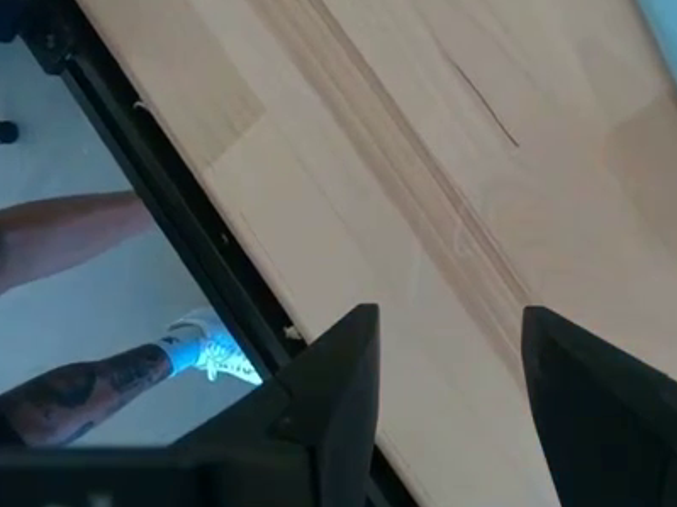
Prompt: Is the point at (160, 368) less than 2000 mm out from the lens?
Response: yes

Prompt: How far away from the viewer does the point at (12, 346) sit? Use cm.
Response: Approximately 160.0 cm.

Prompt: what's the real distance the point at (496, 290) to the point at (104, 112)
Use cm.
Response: roughly 19.7 cm

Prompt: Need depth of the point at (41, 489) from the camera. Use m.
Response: The depth is 0.037 m.

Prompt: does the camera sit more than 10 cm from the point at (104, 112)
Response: yes

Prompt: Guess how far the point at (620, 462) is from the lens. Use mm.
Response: I'd say 66 mm.

